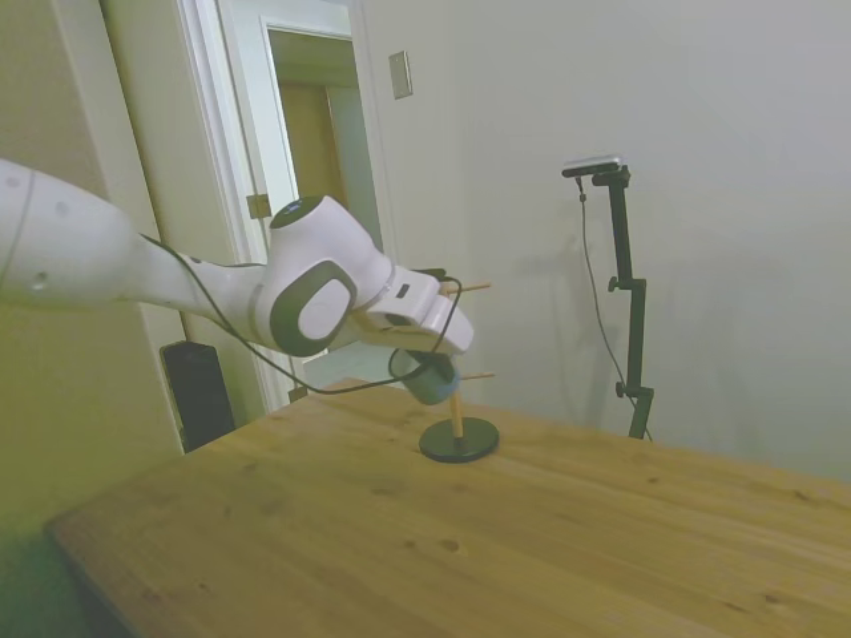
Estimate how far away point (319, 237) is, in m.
0.556
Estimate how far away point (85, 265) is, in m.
0.404
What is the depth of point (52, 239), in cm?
38.5
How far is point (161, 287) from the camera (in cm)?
55.2
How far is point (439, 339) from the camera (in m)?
0.646
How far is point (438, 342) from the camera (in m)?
0.655
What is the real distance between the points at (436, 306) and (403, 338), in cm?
8.9
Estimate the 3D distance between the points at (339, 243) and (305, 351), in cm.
12.3
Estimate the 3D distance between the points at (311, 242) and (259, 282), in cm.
7.2
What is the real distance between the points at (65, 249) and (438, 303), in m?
0.372
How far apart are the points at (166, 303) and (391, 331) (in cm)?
27.1
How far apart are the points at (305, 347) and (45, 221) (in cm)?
25.0
